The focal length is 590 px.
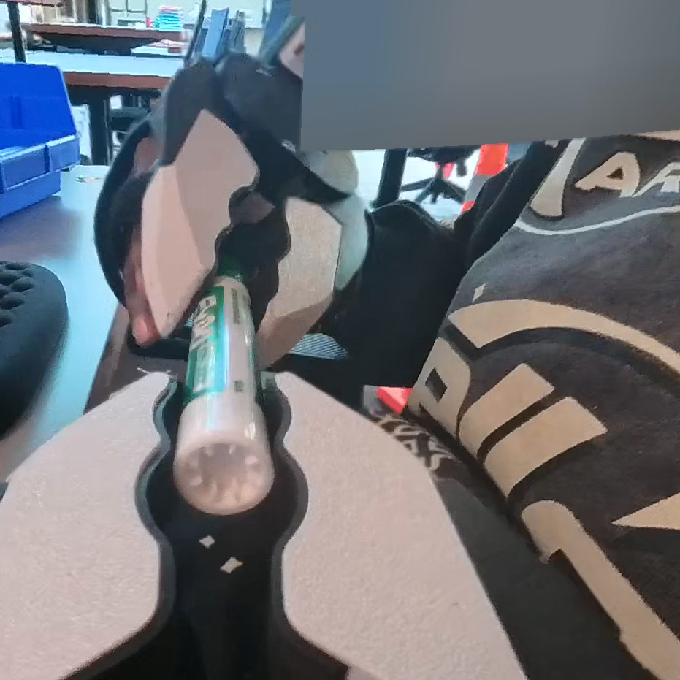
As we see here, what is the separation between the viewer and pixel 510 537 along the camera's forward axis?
0.09 meters

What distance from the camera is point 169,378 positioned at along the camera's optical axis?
11.7 centimetres

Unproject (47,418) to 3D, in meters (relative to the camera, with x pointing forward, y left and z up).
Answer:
(0.212, 0.116, -0.031)

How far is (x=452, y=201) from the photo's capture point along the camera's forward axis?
211.3 centimetres

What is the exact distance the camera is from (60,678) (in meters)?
0.06

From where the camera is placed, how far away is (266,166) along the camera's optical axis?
0.24 metres

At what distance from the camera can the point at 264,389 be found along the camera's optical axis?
12.4 centimetres

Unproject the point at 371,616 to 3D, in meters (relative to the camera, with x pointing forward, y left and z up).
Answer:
(0.070, -0.003, -0.034)

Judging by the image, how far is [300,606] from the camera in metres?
0.07

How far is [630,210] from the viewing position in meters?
0.21

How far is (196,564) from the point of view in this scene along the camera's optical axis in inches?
6.30
